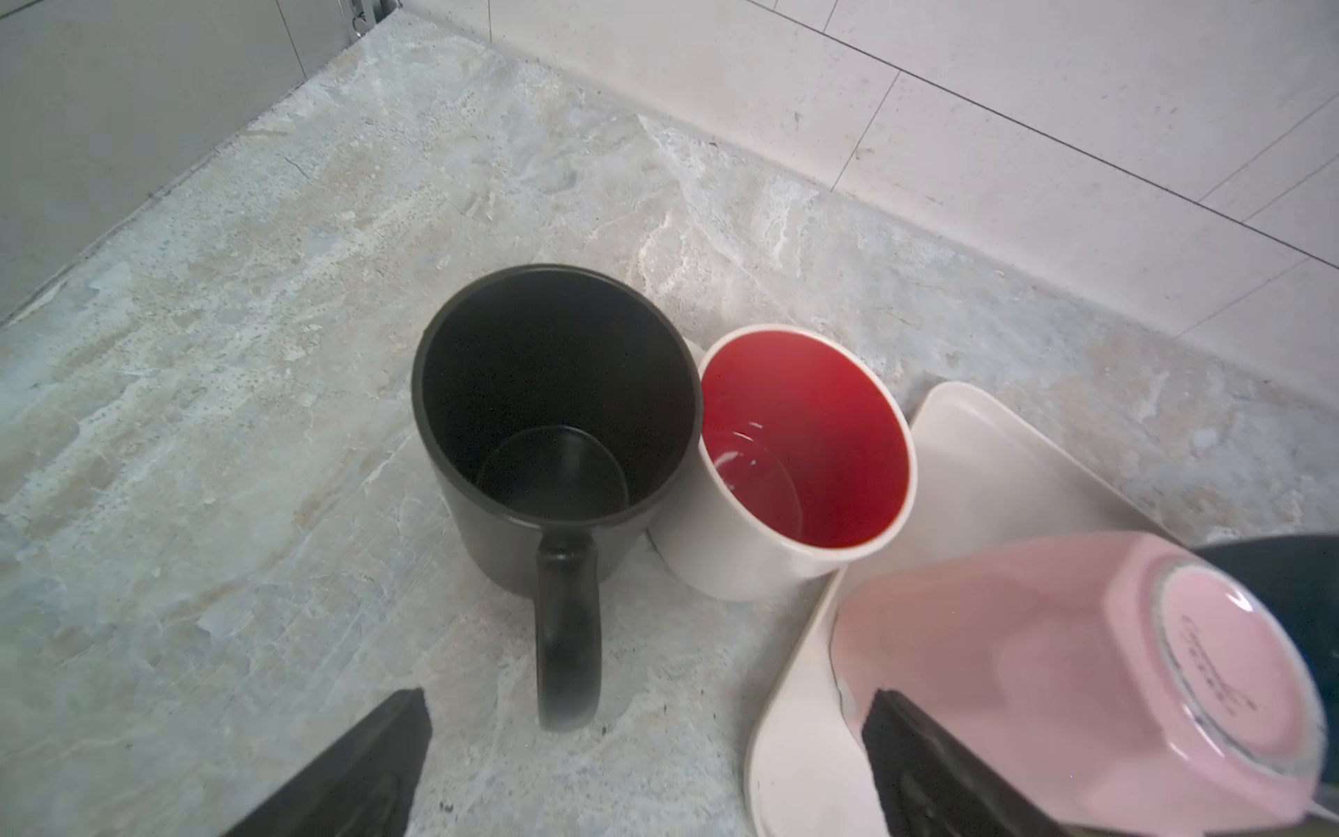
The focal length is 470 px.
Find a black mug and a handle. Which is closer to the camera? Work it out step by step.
Black mug: at (555, 370), depth ~ 19.1 cm
Handle: at (565, 562), depth ~ 12.7 cm
Comparison: 12.7 < 19.1
Closer to the camera: handle
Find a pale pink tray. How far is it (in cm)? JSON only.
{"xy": [1006, 489], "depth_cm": 27.4}
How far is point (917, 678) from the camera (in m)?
0.162
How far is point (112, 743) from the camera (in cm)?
15.1
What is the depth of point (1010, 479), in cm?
27.7
